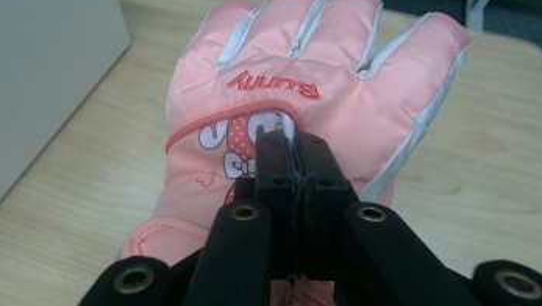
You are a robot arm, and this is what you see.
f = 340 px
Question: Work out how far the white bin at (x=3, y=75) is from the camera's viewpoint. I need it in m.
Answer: 0.232

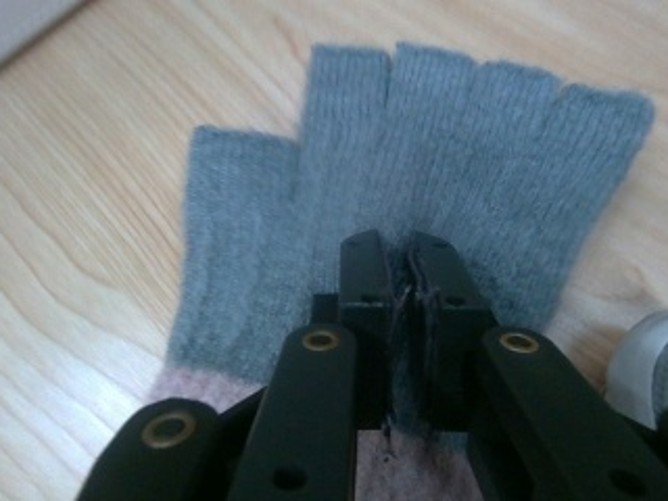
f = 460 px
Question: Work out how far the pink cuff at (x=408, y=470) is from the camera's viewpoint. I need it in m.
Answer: 0.089

